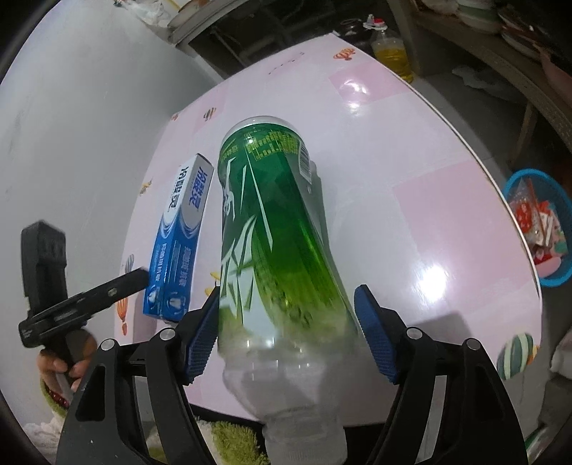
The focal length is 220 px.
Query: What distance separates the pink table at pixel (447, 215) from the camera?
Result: 4.5 in.
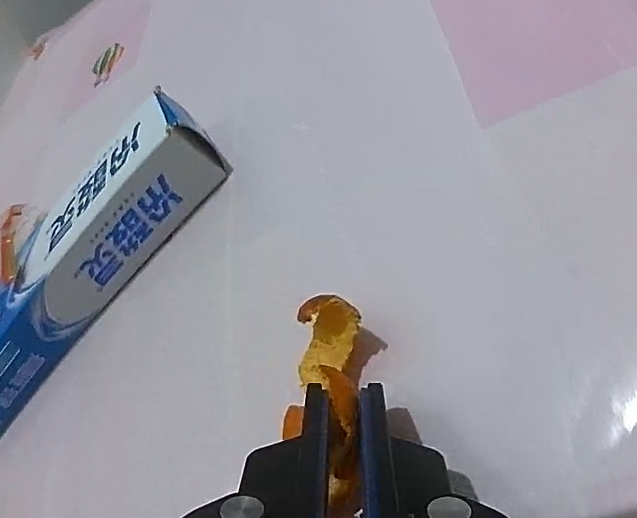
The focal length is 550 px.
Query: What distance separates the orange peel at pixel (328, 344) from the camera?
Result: 5.4 in.
